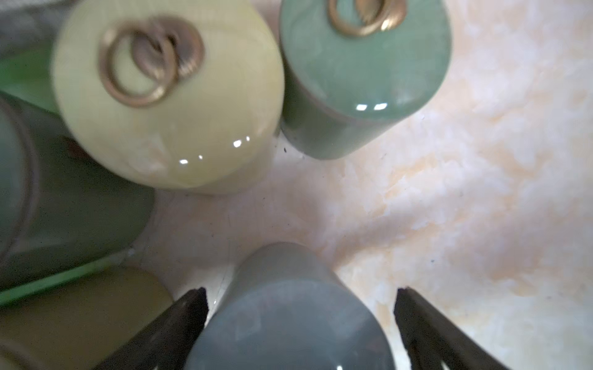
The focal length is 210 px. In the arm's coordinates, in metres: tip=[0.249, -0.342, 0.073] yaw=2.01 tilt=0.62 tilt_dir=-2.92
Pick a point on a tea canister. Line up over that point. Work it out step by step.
Tea canister: at (288, 320)
Spot straight below the gripper: (298, 300)
Offset right in the picture ≈ -0.007 m
Offset up in the picture ≈ 0.003 m
Picture right, in the arm's axes = (cos(yaw), sin(yaw)) = (cos(2.01), sin(2.01)) = (-0.425, 0.905)
Picture up, in the arm's axes = (-sin(yaw), cos(yaw)) = (-0.905, -0.425)
Move = offset right * picture right + offset up * picture up = -0.007 * (-0.425, 0.905) + 0.003 * (-0.905, -0.425) = (0.000, -0.008) m
New position = tip + move = (0.249, -0.342) + (0.000, -0.008) = (0.249, -0.350) m
Length of the move = sqrt(0.000^2 + (-0.008)^2) = 0.008 m
Lined up before the move (within 0.02 m)? 0.008 < 0.02, so yes
